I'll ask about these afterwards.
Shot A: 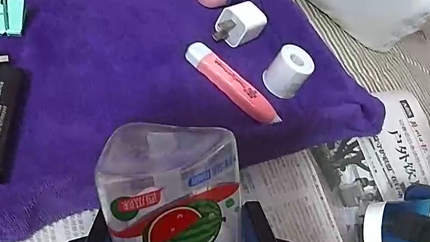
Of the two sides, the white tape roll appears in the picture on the right.
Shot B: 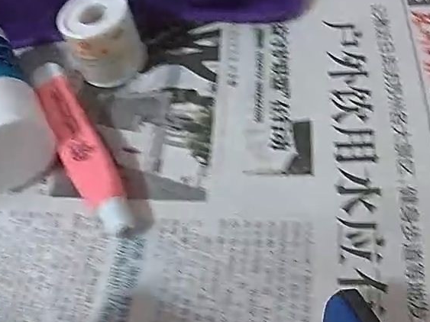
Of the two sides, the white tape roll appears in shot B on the left.
